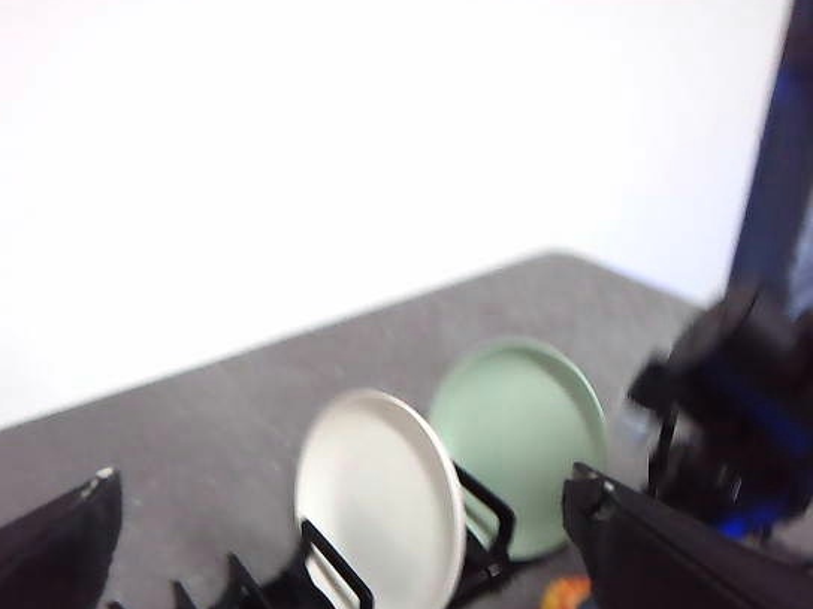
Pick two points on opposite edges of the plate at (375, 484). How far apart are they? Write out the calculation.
Real size ≈ 19.7 cm
Opposite edges: (325, 408), (445, 606)
Size in pixels = √((445 − 325)² + (606 − 408)²) = 232 px
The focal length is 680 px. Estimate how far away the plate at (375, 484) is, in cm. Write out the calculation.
Distance from the camera = focal length × real size / size in pixels = 680 × 19.7 / 232 = 57.7 cm
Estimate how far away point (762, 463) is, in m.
0.414
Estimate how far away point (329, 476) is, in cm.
61.7
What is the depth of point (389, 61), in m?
0.908
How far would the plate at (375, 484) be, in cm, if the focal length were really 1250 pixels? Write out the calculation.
Distance from the camera = focal length × real size / size in pixels = 1250 × 19.7 / 232 = 106.1 cm
